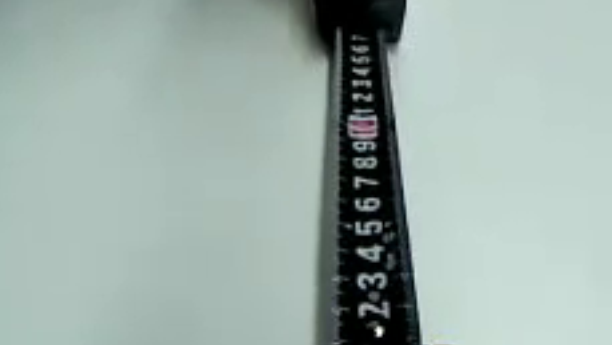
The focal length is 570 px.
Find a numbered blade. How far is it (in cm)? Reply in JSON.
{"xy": [378, 324], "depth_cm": 13.1}
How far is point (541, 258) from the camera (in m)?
0.177
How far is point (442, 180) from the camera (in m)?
0.208
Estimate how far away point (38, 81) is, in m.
0.273
